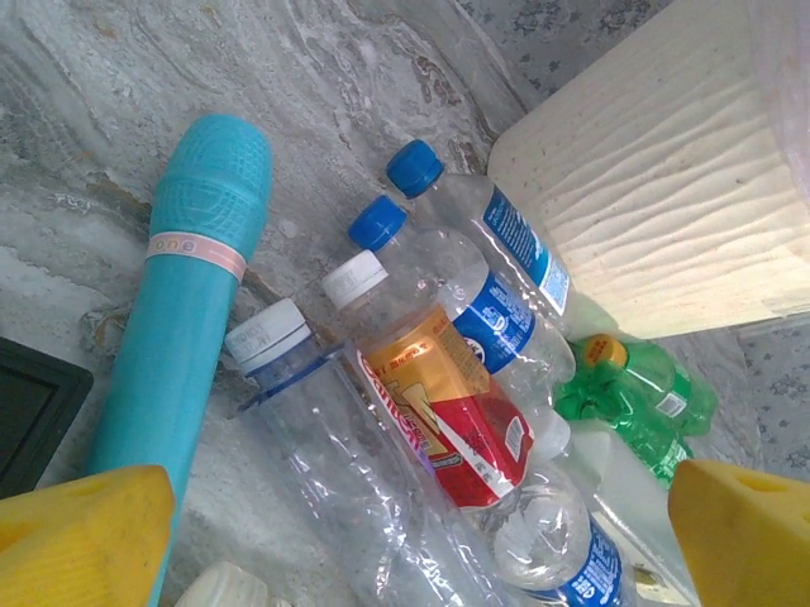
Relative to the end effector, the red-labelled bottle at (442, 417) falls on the right.
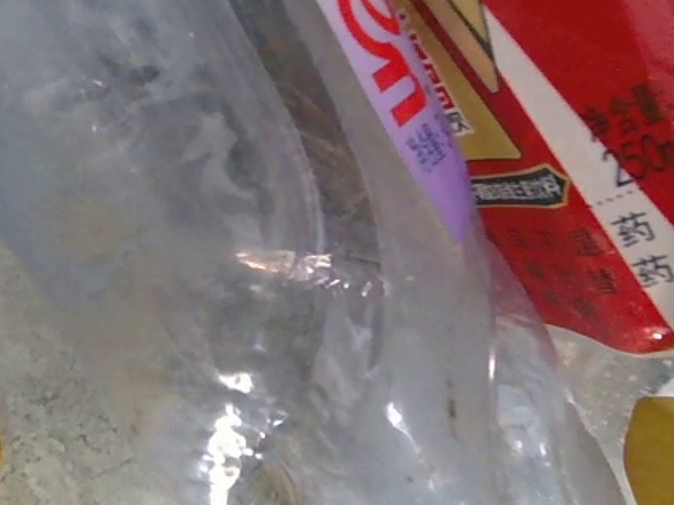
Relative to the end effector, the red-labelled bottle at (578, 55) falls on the right.
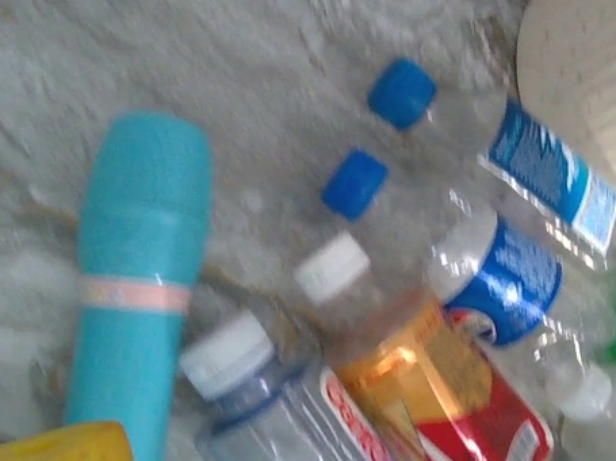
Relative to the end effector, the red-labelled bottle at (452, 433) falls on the right.
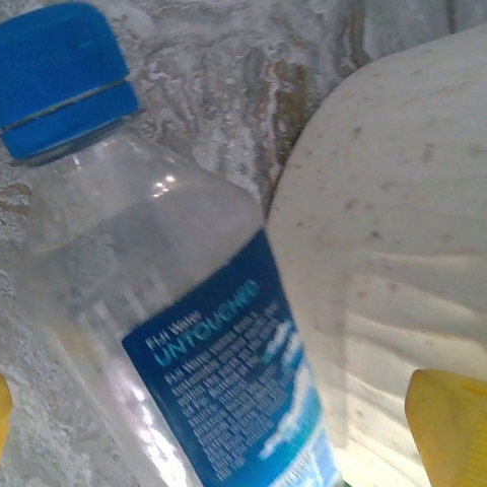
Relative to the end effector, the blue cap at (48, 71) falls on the left.
